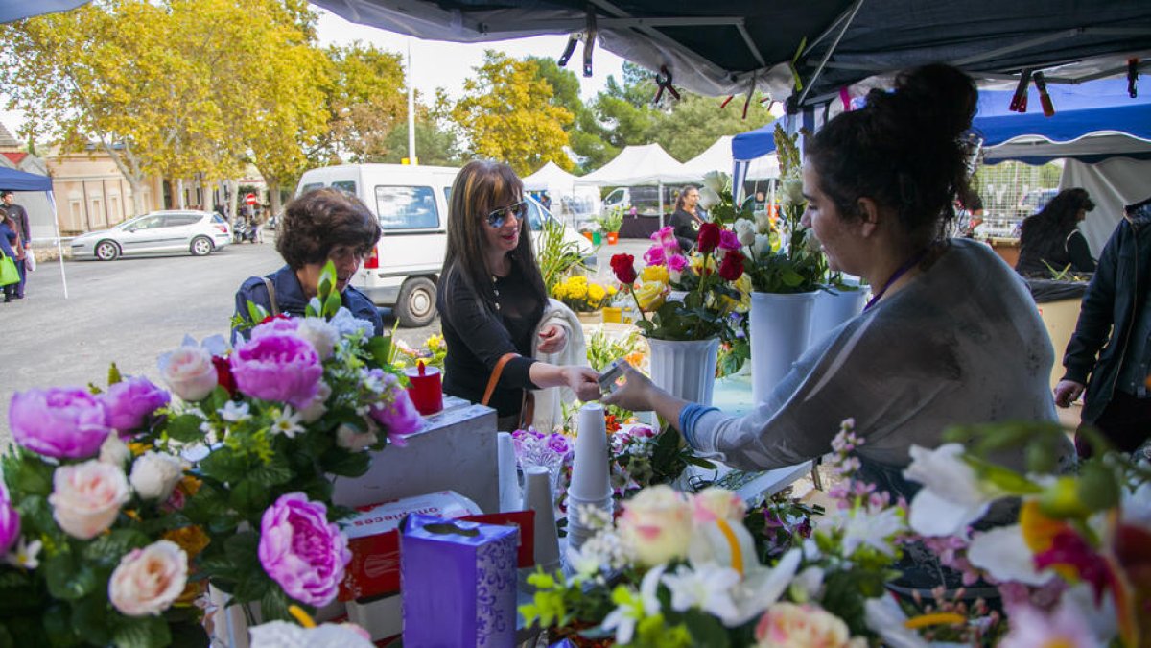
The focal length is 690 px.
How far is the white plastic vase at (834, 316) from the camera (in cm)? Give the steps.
Endpoints: (809, 331), (866, 290)
Physical span ≈ 25.0 cm
Span in pixels = √((866 − 809)² + (331 − 290)²) = 70 px
Depth = focal length × physical span ÷ span in pixels = 690 × 25.0 ÷ 70 = 246.4 cm
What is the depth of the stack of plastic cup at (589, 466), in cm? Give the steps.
Endpoints: (592, 403), (578, 548)
Physical span ≈ 28.5 cm
Span in pixels = √((592 − 578)² + (548 − 403)²) = 146 px
Depth = focal length × physical span ÷ span in pixels = 690 × 28.5 ÷ 146 = 134.7 cm
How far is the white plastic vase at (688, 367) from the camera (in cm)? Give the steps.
Endpoints: (648, 370), (716, 369)
Physical span ≈ 17.8 cm
Span in pixels = √((716 − 648)² + (370 − 369)²) = 68 px
Depth = focal length × physical span ÷ span in pixels = 690 × 17.8 ÷ 68 = 180.6 cm
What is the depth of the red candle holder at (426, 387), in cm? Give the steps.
Endpoints: (421, 359), (425, 416)
Physical span ≈ 10.8 cm
Span in pixels = √((425 − 421)² + (416 − 359)²) = 57 px
Depth = focal length × physical span ÷ span in pixels = 690 × 10.8 ÷ 57 = 130.7 cm
